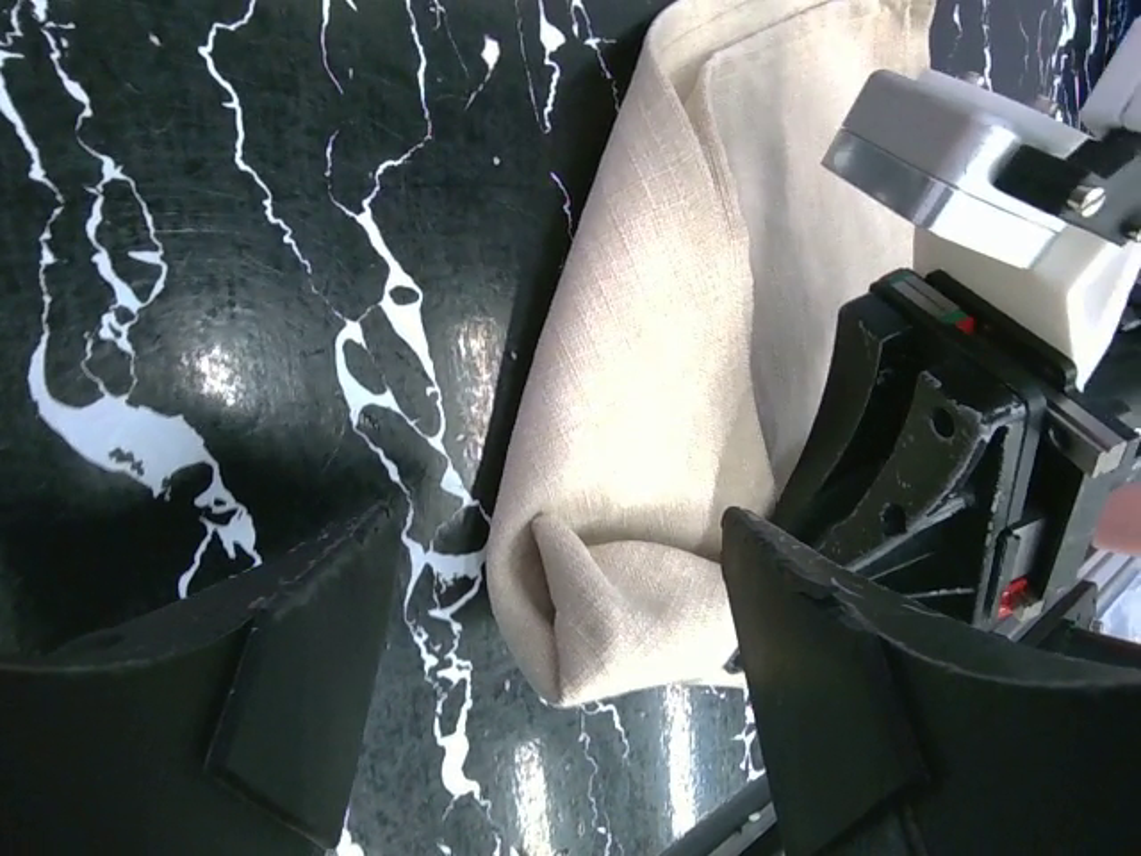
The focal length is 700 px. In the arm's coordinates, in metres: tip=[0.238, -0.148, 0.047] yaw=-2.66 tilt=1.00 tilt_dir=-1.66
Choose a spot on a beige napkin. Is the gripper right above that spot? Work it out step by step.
Beige napkin: at (719, 254)
Going straight down, the gripper lands at: (465, 498)
Error right in the image ≈ 0.054 m
Error up in the image ≈ 0.064 m
Image right, in the arm's axes = (cos(yaw), sin(yaw)) = (cos(-2.66), sin(-2.66)) = (-0.886, -0.463)
Image up, in the arm's axes = (-sin(yaw), cos(yaw)) = (0.463, -0.886)
Move = error right × image right + error up × image up = 0.054 × (-0.886, -0.463) + 0.064 × (0.463, -0.886) = (-0.018, -0.082) m
Goal = tip + move = (0.238, -0.148) + (-0.018, -0.082) = (0.220, -0.230) m
Length of the move = √((-0.018)² + (-0.082)²) = 0.084 m
Lined up (within 0.02 m)? 0.084 ≥ 0.02, so no
